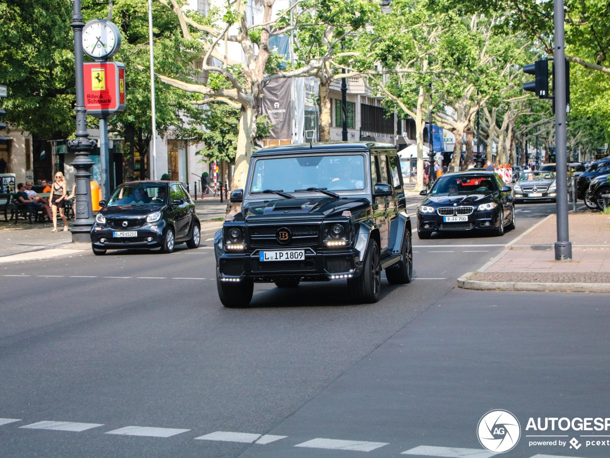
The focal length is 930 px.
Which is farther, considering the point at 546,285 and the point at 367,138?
the point at 367,138

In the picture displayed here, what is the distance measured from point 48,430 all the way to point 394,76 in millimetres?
55350

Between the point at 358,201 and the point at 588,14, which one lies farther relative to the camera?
the point at 588,14

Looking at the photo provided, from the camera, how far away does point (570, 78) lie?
194ft

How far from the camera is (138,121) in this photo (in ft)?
125

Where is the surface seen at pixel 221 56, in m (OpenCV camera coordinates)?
(-2.90, -5.97, 32.11)

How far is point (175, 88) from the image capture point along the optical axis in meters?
39.9

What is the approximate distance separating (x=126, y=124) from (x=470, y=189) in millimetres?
21400

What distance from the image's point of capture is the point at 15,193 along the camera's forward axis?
32737mm

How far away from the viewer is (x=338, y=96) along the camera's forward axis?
2993 inches

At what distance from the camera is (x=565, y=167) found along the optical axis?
49.3ft

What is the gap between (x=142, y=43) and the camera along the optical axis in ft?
125

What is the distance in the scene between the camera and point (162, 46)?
37.0m

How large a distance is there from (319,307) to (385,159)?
3.03 metres

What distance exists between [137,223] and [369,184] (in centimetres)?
951

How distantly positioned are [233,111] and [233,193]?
42302mm

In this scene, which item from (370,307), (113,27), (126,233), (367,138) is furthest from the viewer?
(367,138)

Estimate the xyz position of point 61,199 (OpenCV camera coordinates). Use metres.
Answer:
(-7.39, -0.90, 28.11)

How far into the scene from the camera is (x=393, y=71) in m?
35.2

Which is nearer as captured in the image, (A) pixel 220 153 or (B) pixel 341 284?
(B) pixel 341 284

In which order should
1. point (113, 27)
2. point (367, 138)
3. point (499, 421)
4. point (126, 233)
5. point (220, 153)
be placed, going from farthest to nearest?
point (367, 138)
point (220, 153)
point (113, 27)
point (126, 233)
point (499, 421)

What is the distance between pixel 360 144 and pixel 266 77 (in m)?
21.0

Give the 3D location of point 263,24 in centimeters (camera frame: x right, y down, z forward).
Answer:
(-135, -665, 3024)
